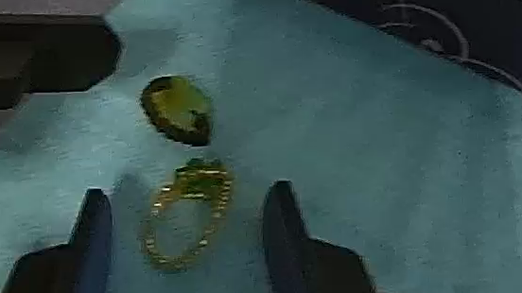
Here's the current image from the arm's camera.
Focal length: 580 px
**Question:** Would you be wrong to say the green teardrop stone is in neither the centre nor the left of the picture?
**Answer:** Yes

**Question:** With columns numbered from the right edge, is the column shift that would bring the green teardrop stone to the centre negative or positive?
**Answer:** Negative

